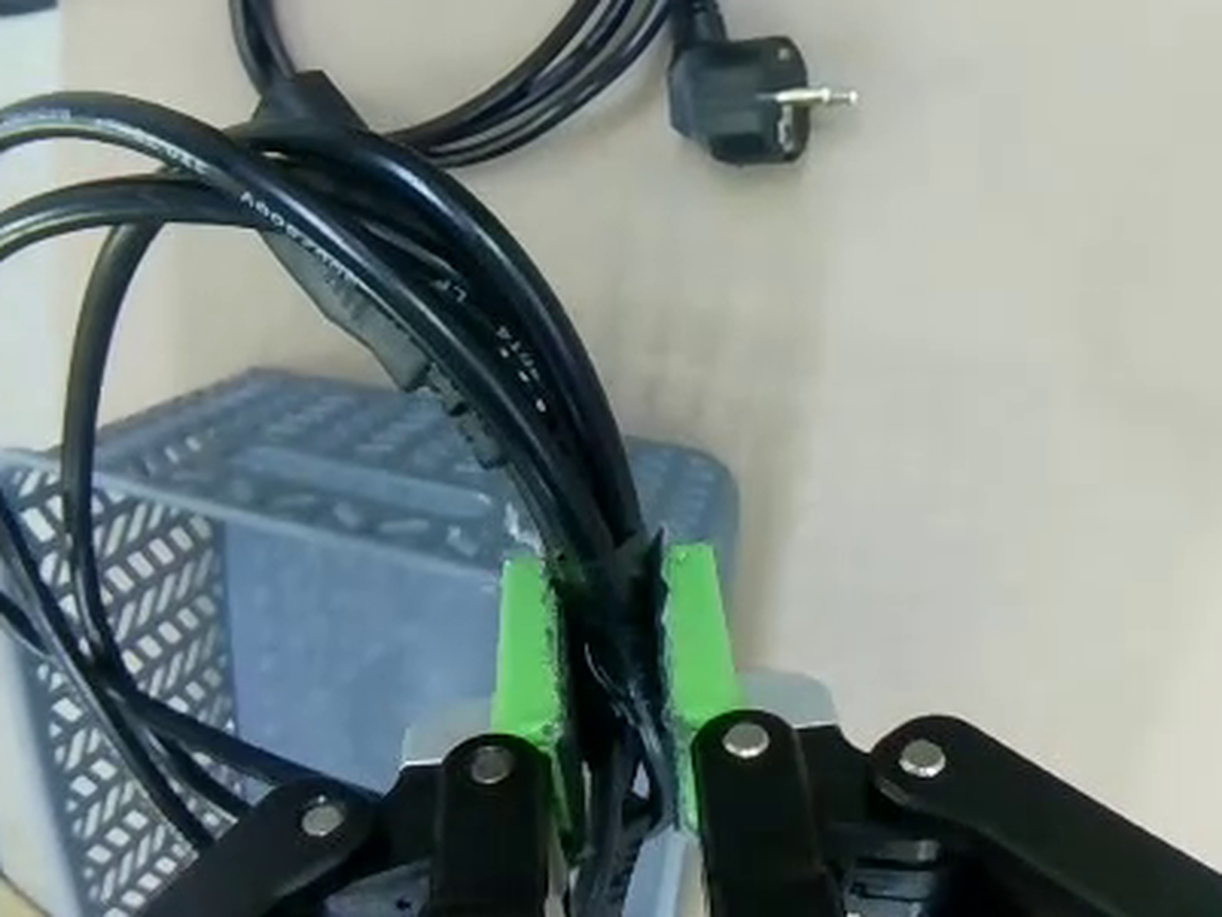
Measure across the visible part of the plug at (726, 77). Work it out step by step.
Actual span ≈ 5.1 cm
Edge pixels: (678, 35), (806, 148)
Span in the image = √((806 - 678)² + (148 - 35)²) = 171 px
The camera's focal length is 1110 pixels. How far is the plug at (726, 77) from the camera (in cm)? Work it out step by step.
Depth = focal length · actual span / span in the image = 1110 · 5.1 / 171 = 33.1 cm
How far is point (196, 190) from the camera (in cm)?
13.2
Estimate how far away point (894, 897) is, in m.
0.101
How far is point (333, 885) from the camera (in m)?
0.092
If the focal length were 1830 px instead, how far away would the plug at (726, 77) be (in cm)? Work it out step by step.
Depth = focal length · actual span / span in the image = 1830 · 5.1 / 171 = 54.6 cm
